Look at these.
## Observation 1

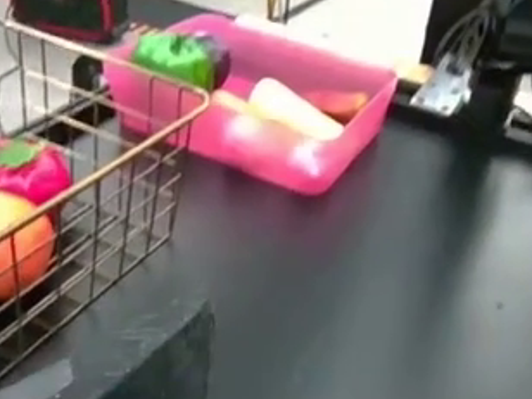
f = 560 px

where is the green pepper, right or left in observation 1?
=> left
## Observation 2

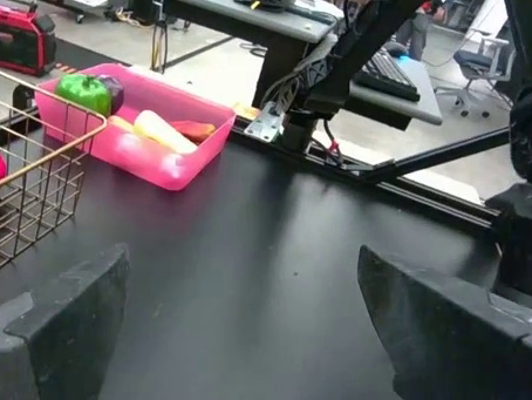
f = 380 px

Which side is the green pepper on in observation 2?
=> left
